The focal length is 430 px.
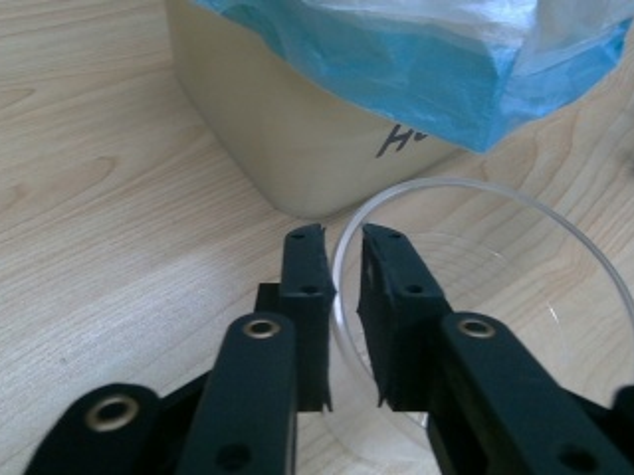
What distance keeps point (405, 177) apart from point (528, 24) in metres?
0.137

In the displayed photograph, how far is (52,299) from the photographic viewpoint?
168mm

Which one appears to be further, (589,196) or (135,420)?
(589,196)

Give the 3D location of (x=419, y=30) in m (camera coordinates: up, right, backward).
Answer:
(0.049, 0.024, -0.103)

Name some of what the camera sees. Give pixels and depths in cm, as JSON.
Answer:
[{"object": "cup", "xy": [514, 297], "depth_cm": 21.6}, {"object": "bin", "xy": [296, 149], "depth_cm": 17.5}, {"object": "bag", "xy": [432, 68], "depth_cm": 10.9}]

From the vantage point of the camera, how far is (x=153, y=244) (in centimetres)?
18.9

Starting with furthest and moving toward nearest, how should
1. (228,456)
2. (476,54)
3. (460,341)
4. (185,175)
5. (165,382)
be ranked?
1. (185,175)
2. (165,382)
3. (476,54)
4. (460,341)
5. (228,456)

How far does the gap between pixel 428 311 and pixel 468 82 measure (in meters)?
0.062

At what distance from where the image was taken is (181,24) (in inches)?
7.87

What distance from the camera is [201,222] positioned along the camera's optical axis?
200 millimetres

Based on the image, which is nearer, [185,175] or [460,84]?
[460,84]

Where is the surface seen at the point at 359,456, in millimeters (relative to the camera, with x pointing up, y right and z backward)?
(-82, 16, -162)

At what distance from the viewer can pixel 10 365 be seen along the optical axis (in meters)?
0.153

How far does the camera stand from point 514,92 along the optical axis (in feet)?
0.462

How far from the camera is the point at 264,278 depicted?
0.631ft

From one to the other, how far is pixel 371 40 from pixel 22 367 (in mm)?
163

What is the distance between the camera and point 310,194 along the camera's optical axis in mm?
197

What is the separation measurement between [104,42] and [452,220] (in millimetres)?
226
